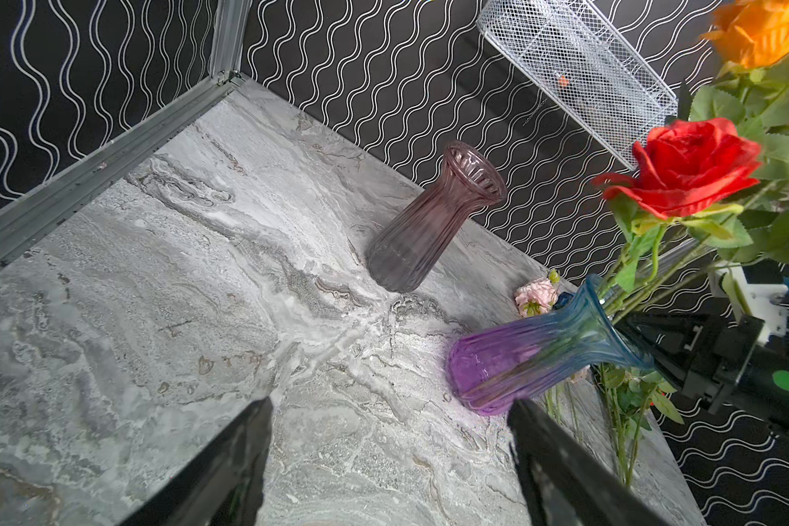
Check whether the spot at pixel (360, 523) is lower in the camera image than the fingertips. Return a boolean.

True

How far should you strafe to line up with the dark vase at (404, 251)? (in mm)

15 right

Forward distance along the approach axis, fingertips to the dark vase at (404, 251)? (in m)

0.321

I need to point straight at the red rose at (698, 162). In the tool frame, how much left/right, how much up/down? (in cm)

20.0 right and 4.9 up

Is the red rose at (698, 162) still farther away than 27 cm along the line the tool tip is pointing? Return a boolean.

False

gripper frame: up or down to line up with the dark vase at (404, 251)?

down

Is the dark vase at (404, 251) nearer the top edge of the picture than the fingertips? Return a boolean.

True

